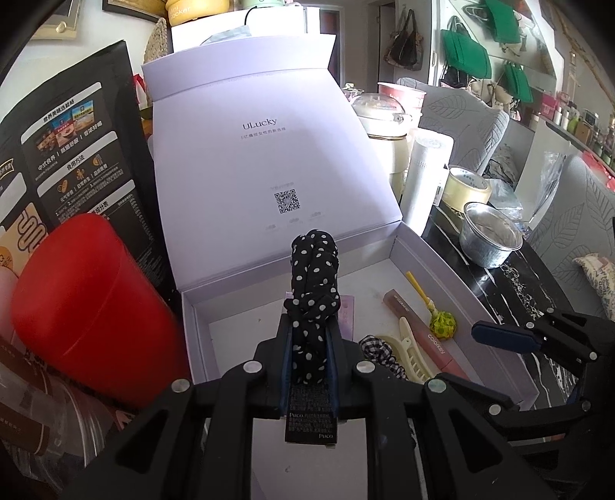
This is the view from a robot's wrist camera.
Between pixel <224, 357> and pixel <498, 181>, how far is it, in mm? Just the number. 1944
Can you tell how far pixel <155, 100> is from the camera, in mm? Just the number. 181
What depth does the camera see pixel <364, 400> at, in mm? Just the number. 66
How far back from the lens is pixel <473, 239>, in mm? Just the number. 235
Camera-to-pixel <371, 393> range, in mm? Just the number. 66
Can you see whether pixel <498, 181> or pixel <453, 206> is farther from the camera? pixel <498, 181>
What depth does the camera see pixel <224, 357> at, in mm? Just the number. 188
